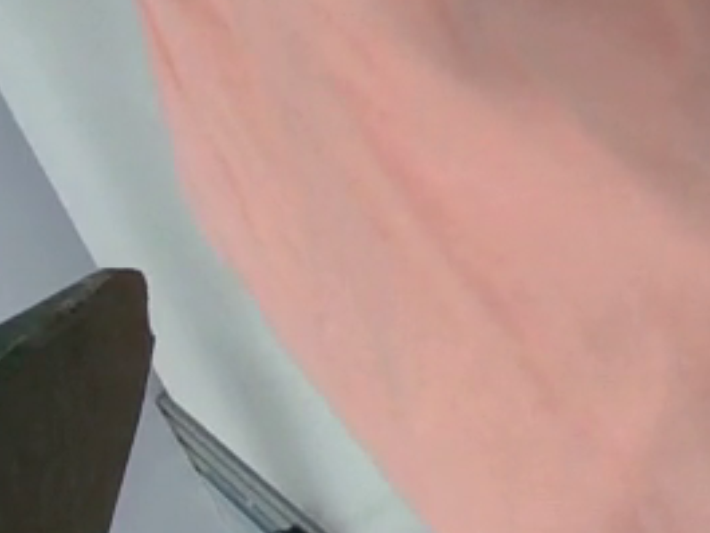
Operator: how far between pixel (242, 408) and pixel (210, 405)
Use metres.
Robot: 0.08 m
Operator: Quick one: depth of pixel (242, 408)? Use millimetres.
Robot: 678 mm
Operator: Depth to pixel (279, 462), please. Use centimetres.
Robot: 68 cm
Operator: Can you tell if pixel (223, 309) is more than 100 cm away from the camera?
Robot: No
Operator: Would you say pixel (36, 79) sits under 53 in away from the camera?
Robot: Yes
